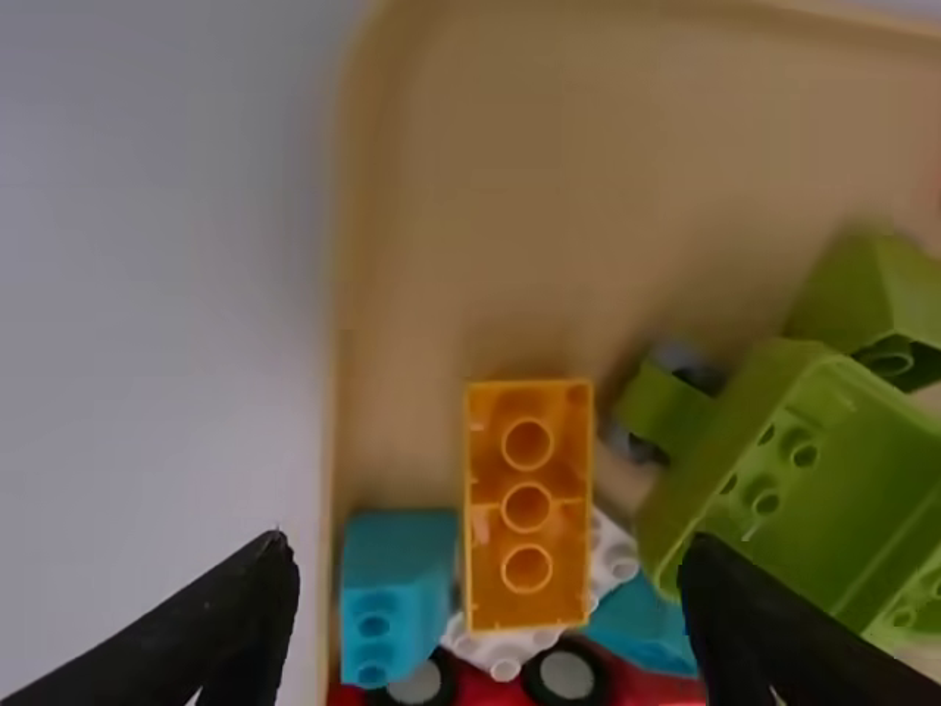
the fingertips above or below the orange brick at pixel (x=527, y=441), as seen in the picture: below
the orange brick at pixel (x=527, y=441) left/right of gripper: right
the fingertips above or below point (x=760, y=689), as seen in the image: above
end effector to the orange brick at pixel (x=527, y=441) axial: 2.1 inches
